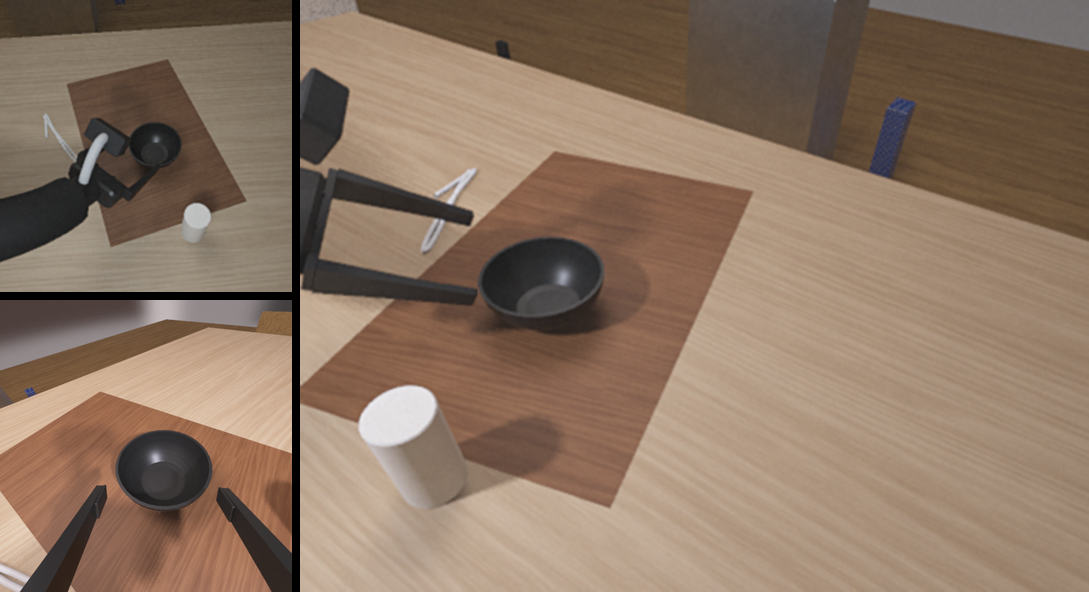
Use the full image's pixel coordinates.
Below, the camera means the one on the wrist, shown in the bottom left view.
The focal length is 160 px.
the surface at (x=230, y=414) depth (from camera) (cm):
28.1
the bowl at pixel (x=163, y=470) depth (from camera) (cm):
21.1
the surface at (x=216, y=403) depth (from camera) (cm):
30.9
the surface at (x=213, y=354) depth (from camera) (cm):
48.1
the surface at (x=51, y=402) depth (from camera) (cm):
37.7
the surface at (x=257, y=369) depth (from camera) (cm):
38.6
